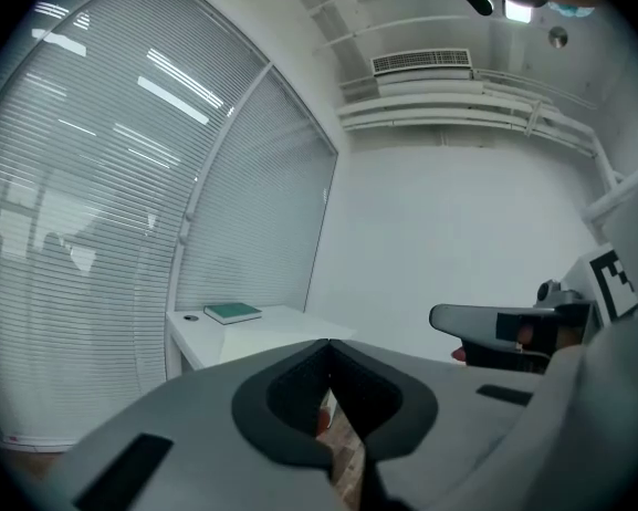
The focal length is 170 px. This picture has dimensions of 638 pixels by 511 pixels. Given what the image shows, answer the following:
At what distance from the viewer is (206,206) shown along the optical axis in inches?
28.66

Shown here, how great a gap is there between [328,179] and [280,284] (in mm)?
1117

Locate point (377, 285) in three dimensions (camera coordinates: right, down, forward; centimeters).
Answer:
(52.5, 27.4, 143.1)

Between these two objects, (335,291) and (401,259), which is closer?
(401,259)

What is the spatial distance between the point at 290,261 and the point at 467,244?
1502mm

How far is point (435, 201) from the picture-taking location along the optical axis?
1322mm

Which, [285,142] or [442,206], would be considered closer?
[285,142]

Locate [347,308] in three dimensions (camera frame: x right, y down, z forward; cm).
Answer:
(26.7, 49.6, 151.1)

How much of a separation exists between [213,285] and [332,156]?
1580 millimetres

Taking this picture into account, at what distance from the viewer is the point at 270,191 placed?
41.08 inches

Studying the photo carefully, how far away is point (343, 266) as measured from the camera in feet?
5.33

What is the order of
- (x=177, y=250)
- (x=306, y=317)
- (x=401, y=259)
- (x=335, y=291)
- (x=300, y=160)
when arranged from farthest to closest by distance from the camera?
(x=335, y=291) → (x=401, y=259) → (x=300, y=160) → (x=306, y=317) → (x=177, y=250)

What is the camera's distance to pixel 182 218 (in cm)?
63.5

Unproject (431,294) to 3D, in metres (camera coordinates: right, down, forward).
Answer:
(0.936, 0.328, 1.199)

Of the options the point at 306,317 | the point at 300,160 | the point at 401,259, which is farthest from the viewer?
the point at 401,259

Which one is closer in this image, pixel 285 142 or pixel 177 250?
pixel 177 250

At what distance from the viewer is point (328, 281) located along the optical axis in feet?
5.43

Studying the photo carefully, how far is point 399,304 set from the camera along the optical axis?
4.283ft

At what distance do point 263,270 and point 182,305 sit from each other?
1.721ft

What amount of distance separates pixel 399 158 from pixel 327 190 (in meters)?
0.90

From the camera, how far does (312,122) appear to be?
4.113ft

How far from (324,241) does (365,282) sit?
0.55 metres

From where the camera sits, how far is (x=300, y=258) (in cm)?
138.6
